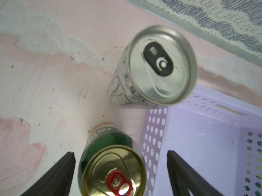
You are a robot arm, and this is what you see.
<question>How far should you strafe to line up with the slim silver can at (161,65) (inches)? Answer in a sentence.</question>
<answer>With respect to the gripper tips, the lateral displacement of the slim silver can at (161,65) is 1 in to the right.</answer>
